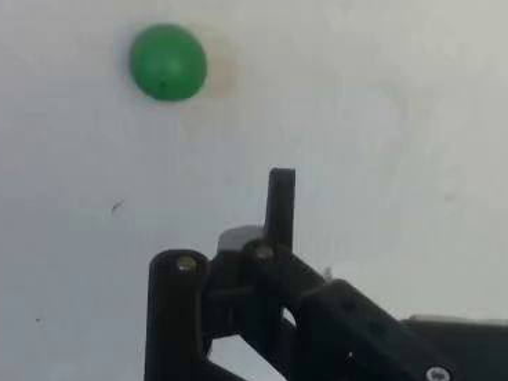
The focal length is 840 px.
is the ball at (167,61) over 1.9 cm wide Yes
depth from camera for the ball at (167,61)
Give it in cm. Approximately 47.1 cm
